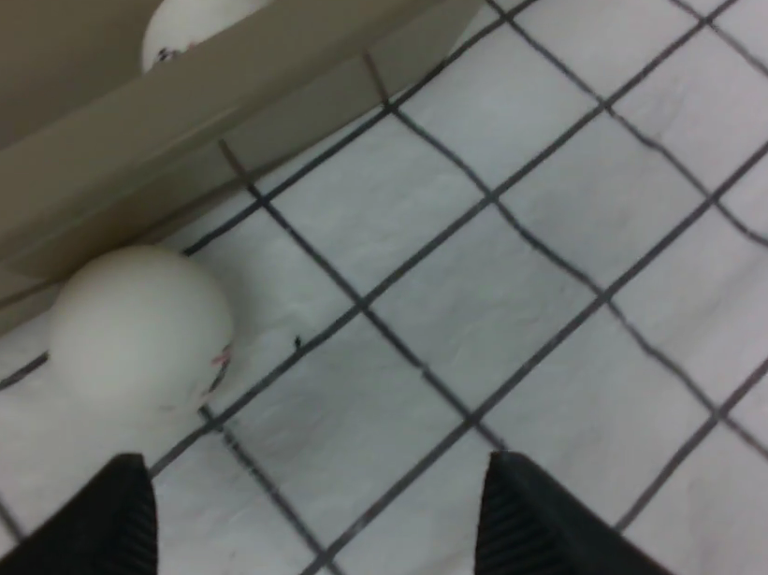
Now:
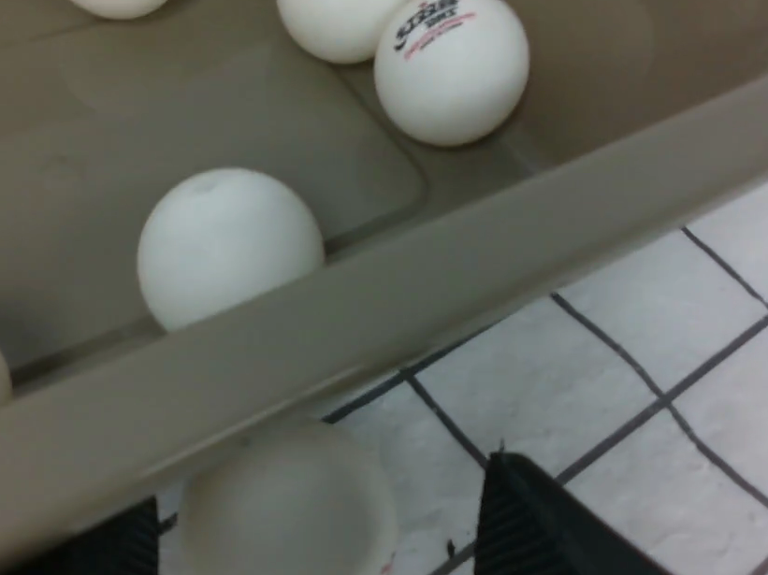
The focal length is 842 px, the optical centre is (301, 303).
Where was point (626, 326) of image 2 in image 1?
[462, 135]
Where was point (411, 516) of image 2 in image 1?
[265, 320]
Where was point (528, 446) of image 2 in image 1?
[368, 251]
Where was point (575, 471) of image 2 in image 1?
[407, 268]
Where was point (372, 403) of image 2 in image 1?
[232, 230]
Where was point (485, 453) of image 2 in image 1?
[330, 262]
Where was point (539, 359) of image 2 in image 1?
[380, 174]
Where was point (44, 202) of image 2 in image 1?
out of view
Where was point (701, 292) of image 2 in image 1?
[535, 93]
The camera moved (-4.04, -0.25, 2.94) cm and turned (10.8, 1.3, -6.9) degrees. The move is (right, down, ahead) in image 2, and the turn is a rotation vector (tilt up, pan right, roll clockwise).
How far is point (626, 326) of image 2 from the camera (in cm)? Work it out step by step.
Match in image 1: (462, 135)
Lens distortion: small
With the camera's turn undone = (462, 135) rotated by (-10.8, -1.3, 6.9) degrees = (449, 315)
Shift in x = 449 - 626 = -177 px
Pixels from centre = 449 - 301 = 148 px
Depth = (focal length * move right - pixels from centre * move ahead) / shift = (842 * (-4.04) - 148 * 2.94) / (-177) = (-3401.68 - 435.12) / (-177) = -3836.8 / (-177) = 21.7 cm
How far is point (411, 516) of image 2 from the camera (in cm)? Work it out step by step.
Match in image 1: (265, 320)
Lens distortion: small
With the camera's turn undone = (265, 320) rotated by (-10.8, -1.3, 6.9) degrees = (233, 475)
Shift in x = 233 - 411 = -178 px
Pixels from centre = 233 - 301 = -68 px
Depth = (focal length * move right - pixels from centre * move ahead) / shift = (842 * (-4.04) - (-68) * 2.94) / (-178) = (-3401.68 - (-199.92)) / (-178) = -3201.76 / (-178) = 18.0 cm
